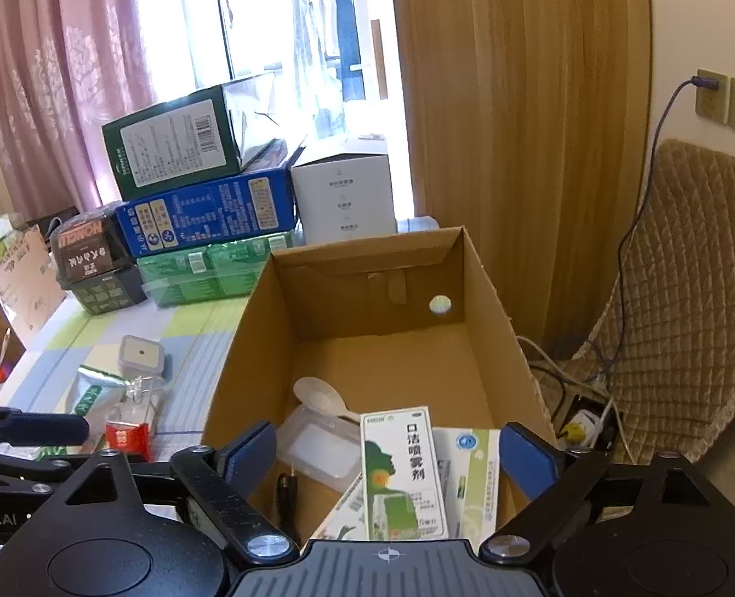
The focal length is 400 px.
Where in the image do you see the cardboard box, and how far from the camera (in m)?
(368,290), 0.453 m

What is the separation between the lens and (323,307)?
46.7cm

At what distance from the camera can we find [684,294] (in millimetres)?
529

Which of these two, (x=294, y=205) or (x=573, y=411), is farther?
(x=573, y=411)

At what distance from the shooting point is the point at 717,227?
44.2 cm

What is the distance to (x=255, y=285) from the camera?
37.8 centimetres

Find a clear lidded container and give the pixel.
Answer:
[315,447]

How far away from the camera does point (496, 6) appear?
1.740 feet

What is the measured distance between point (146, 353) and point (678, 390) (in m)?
0.810

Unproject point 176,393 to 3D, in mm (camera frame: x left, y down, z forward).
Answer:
(236, 112, 456)

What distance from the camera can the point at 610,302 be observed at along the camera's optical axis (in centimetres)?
74.3

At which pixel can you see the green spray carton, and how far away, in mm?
(403, 477), 267 mm

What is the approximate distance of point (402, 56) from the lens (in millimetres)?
584

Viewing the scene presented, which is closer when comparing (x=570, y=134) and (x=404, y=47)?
(x=404, y=47)

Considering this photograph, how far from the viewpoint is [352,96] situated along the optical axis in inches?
70.43

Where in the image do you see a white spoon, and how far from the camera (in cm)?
(321, 397), 40.1 cm

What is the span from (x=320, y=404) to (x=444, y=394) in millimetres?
124

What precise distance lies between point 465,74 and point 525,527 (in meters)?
0.696

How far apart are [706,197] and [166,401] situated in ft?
2.692

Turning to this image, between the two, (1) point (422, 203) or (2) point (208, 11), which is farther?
(2) point (208, 11)

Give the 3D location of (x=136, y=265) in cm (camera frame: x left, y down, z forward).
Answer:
(38.3, -6.1, 60.7)
